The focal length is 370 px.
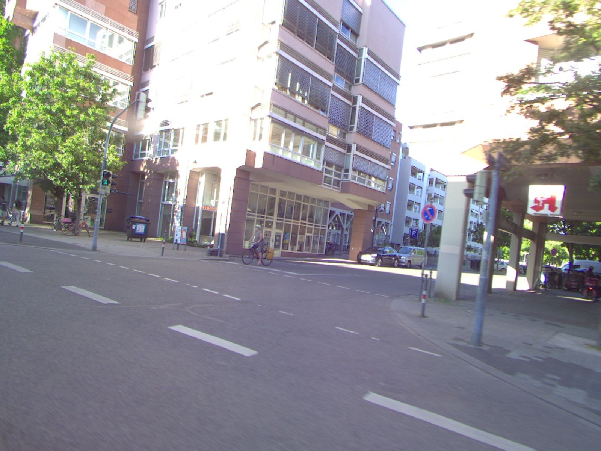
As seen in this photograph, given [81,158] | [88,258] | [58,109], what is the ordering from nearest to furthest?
1. [88,258]
2. [81,158]
3. [58,109]

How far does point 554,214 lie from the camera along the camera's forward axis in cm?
1220

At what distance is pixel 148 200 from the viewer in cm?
2832

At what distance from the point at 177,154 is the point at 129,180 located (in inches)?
297

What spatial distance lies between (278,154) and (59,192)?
14.9 m

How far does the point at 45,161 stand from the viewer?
18.4 meters

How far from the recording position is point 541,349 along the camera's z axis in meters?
7.06

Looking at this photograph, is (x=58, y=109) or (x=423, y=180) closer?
(x=58, y=109)

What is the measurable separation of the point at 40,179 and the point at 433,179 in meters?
62.7

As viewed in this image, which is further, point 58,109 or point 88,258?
point 58,109

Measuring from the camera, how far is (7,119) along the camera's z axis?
2006cm

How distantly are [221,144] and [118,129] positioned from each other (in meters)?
11.4

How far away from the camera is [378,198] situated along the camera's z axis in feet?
101

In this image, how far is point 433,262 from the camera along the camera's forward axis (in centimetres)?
5148

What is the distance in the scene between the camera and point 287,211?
32186 millimetres

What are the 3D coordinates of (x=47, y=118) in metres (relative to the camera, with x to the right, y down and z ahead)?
(-14.63, -5.92, 21.37)

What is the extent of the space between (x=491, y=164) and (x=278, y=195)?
2412cm

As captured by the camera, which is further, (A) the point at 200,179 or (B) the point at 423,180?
(B) the point at 423,180

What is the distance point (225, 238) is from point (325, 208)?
18.5 m

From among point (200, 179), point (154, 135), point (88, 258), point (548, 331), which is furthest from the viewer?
point (154, 135)

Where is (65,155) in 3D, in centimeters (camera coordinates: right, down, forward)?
(-1203, -344, 1891)

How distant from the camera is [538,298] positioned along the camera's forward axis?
56.7 ft

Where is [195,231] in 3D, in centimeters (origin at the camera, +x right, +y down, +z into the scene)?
(-722, 42, 2545)
